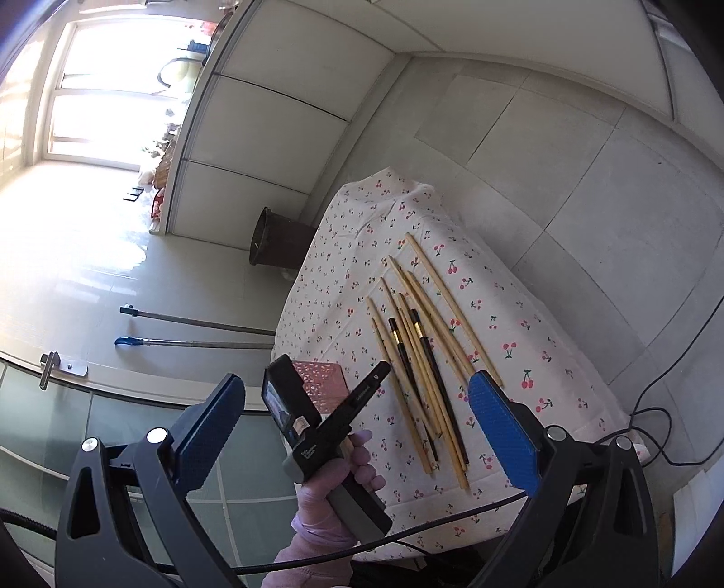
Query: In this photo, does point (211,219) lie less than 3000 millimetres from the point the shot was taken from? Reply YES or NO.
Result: YES
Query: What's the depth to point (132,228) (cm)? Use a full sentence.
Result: Point (132,228) is at a depth of 103.7 centimetres.
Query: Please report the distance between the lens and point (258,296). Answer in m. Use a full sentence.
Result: The distance between the lens and point (258,296) is 1.207 metres.
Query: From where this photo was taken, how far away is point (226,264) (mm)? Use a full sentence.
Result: The z-distance from the camera to point (226,264) is 1245 millimetres.
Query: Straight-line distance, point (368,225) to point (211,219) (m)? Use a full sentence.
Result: From point (368,225) to point (211,219) it is 1.064 metres.
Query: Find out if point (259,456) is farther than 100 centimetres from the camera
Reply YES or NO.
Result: NO
